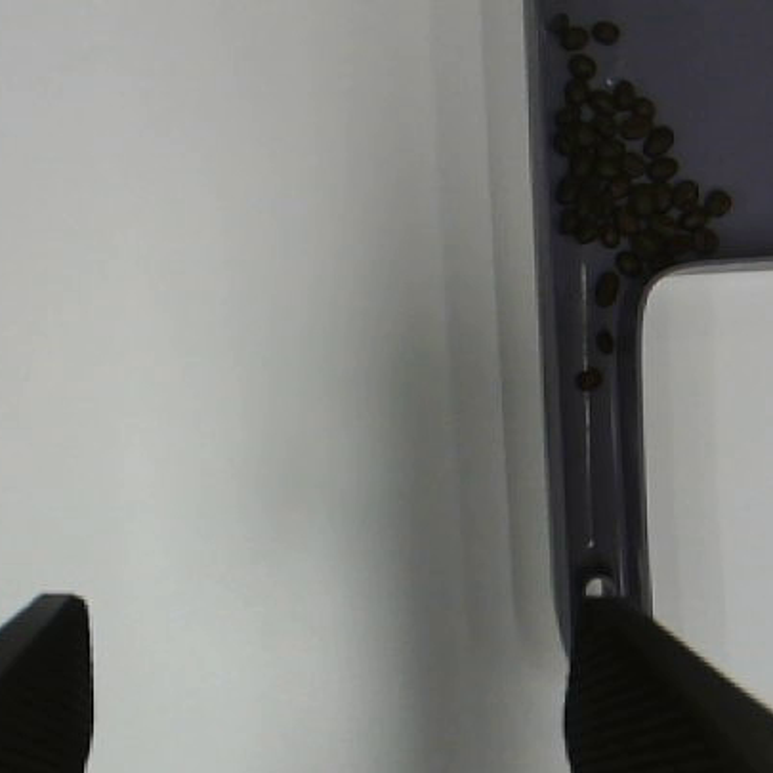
Measured at the fingertips, my distance to the dustpan handle @ (600, 480) is 24cm.
